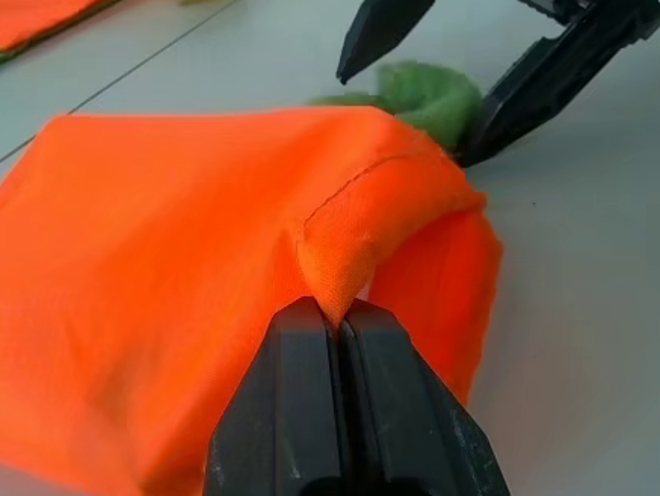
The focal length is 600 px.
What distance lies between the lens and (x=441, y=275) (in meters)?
0.139

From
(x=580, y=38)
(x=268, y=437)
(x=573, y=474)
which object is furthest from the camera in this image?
(x=580, y=38)

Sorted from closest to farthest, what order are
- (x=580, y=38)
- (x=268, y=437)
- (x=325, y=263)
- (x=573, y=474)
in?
(x=268, y=437)
(x=325, y=263)
(x=573, y=474)
(x=580, y=38)

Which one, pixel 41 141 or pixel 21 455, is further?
pixel 41 141

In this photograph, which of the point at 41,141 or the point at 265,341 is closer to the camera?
the point at 265,341

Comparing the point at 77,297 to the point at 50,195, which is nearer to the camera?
the point at 77,297

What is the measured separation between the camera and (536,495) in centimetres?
11.8

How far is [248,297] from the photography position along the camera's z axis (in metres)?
0.110

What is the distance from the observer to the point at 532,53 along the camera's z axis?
20.2 centimetres

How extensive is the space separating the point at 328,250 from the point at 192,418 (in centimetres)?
4.0

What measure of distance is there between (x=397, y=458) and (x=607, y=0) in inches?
7.43

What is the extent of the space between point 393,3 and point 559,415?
6.98 inches

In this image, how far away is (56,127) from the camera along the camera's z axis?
0.774 feet

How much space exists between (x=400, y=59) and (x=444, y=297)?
0.169 m

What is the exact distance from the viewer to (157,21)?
0.388 meters

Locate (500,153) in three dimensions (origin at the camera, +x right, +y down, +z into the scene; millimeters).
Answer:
(57, -32, 207)

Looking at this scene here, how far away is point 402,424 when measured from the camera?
6.5cm

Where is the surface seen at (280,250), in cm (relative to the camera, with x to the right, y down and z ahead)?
(-0.9, 0.0, 10.7)

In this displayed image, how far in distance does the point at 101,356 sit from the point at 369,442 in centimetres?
8.3

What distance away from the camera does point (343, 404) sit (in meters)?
0.072

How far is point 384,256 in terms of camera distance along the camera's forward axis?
4.08 inches

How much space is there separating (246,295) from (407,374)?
0.046 m

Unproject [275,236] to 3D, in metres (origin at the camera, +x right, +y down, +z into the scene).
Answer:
(-0.011, -0.002, 0.115)
